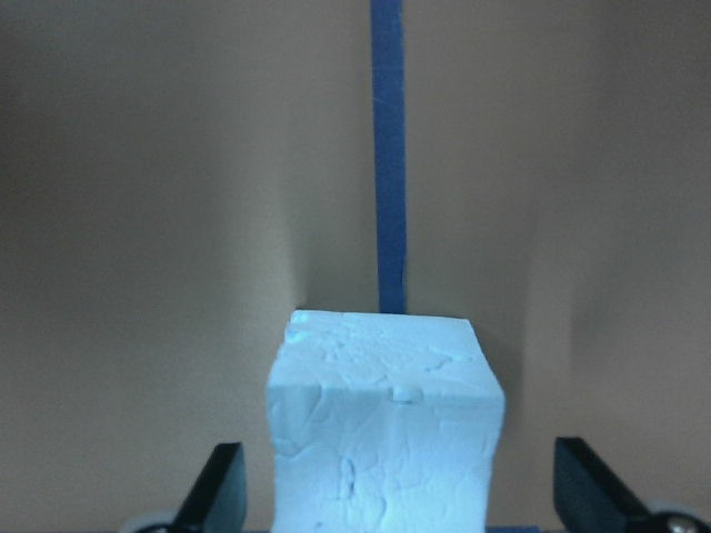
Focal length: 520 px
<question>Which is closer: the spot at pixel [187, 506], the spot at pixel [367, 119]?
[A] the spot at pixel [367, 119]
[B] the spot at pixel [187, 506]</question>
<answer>B</answer>
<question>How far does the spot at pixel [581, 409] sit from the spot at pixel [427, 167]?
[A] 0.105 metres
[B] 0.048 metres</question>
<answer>A</answer>
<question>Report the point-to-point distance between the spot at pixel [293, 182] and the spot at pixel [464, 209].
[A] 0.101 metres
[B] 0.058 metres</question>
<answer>B</answer>
